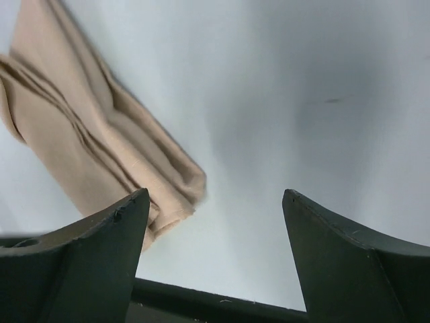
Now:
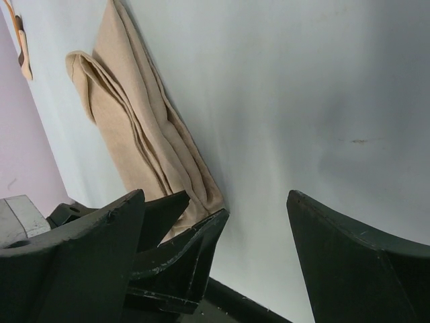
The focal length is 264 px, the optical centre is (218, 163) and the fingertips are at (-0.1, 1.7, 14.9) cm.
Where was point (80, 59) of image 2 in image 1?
out of view
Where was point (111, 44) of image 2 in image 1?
[35, 34]
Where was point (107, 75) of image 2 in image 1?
[30, 73]
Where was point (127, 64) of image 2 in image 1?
[59, 53]
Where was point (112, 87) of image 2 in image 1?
[39, 86]
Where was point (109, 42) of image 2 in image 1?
[32, 33]
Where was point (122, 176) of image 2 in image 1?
[69, 192]
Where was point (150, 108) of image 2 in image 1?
[95, 99]
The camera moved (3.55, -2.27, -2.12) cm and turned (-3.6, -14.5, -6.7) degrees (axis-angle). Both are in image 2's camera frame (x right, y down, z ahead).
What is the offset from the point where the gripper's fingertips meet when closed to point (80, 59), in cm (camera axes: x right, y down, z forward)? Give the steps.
In image 1: out of view, so can't triangulate
Depth ≈ 30.8 cm
Right of the camera ≈ -16.3 cm
Down from the camera ≈ -12.3 cm
Offset = (right, down, depth) - fingertips = (-16.3, -12.3, 30.8) - (-0.1, 1.7, 14.9) = (-16.2, -14.0, 15.9) cm
Between the fingers? no
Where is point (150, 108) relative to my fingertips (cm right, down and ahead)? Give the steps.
In image 1: (95, 99)
Lens distortion: small
With the camera's turn undone = (95, 99) rotated by (3.6, 14.5, 6.7) degrees = (176, 77)
Disparity in y = 77 - 108 = -31 px
Pixels from centre = 77 - 163 = -86 px
Depth = (focal length * move down - pixels from centre * move ahead) / disparity = (264 * (-2.27) - (-86) * (-2.12)) / (-31) = (-599.28 - 182.32) / (-31) = -781.6 / (-31) = 25.2 cm
Right of the camera = (x - centre x) * depth / focal length = (150 - 218) * 25.2 / 264 = -6.5 cm
Down from the camera = (y - centre y) * depth / focal length = (108 - 163) * 25.2 / 264 = -5.2 cm
Offset = (right, down, depth) - fingertips = (-6.5, -5.2, 25.2) - (-0.1, 1.7, 14.9) = (-6.4, -6.9, 10.3) cm
Between the fingers? no
